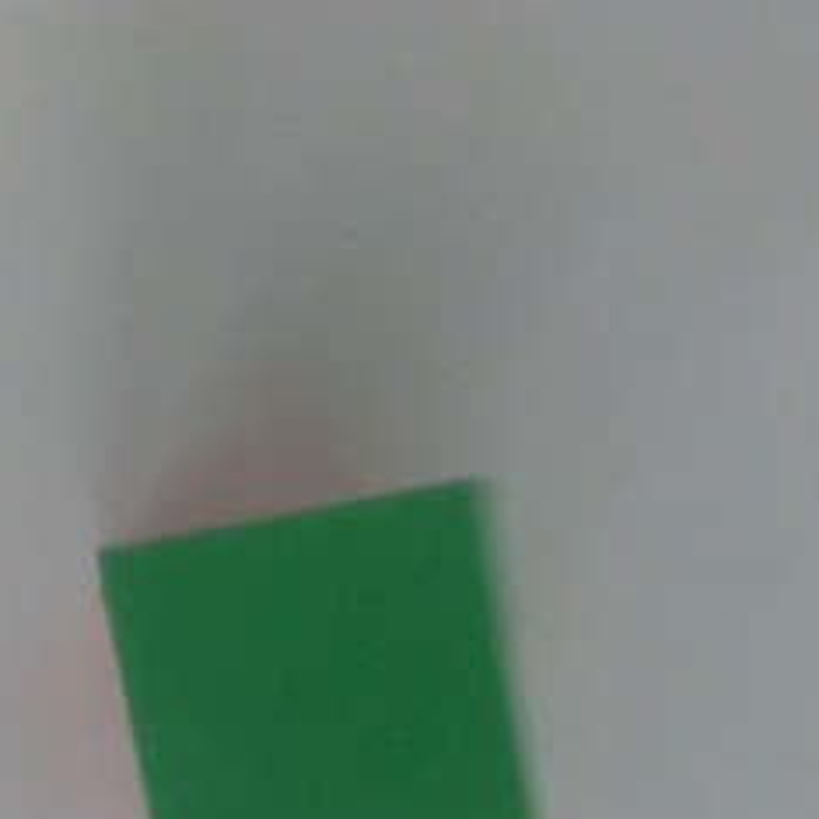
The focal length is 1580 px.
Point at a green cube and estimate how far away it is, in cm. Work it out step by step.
Pixel: (309, 617)
Edges: (139, 735), (503, 665)
Size in the image = √((503 - 139)² + (735 - 665)²) = 371 px
Real size ≈ 4.7 cm
Distance from the camera = focal length × real size / size in the image = 1580 × 4.7 / 371 = 20.0 cm
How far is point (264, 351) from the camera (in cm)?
29.9
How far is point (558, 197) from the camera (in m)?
0.300
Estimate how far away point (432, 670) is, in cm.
20.0
